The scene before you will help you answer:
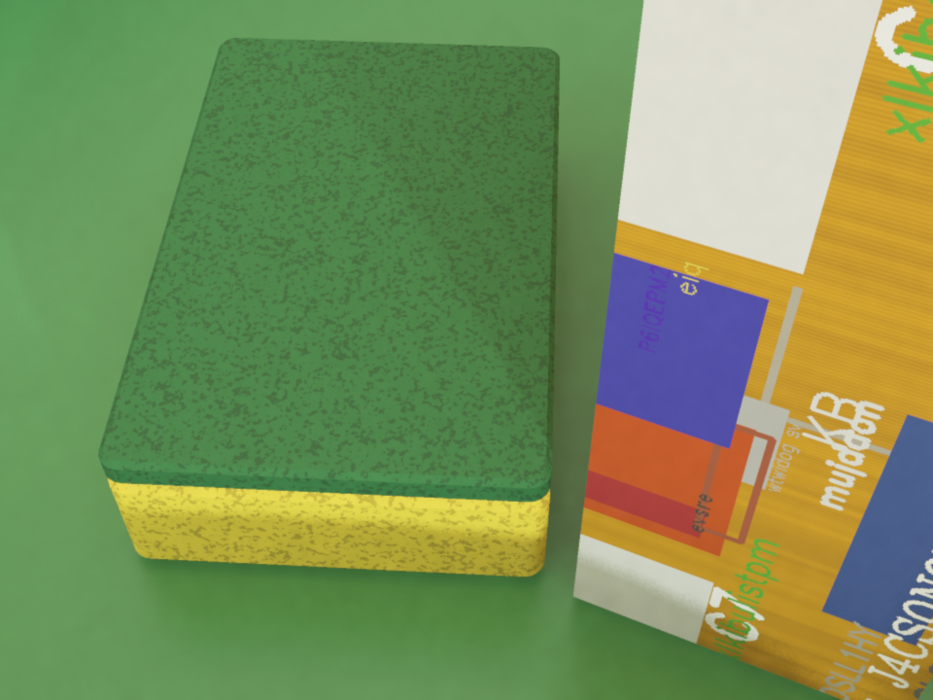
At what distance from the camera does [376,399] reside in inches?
8.27

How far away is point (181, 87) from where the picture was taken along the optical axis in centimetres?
31.1

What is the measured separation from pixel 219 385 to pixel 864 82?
0.12m

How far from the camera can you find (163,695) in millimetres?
210

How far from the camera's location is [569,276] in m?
0.27

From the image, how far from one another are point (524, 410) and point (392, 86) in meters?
0.09

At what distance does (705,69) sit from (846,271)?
0.03 meters

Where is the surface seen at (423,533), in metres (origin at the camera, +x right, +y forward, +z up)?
(-0.007, 0.212, -0.031)

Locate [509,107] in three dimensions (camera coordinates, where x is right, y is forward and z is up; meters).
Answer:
(0.009, 0.258, 0.050)

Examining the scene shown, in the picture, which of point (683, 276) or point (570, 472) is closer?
point (683, 276)

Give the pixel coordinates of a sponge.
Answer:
(351, 316)

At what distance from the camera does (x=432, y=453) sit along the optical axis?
20.3 cm

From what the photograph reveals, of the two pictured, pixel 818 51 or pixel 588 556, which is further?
pixel 588 556

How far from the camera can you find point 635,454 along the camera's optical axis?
0.18 m

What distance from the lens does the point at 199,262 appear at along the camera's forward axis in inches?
9.07

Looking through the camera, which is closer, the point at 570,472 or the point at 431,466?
the point at 431,466

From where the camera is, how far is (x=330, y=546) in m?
0.22

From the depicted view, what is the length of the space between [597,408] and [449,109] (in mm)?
100
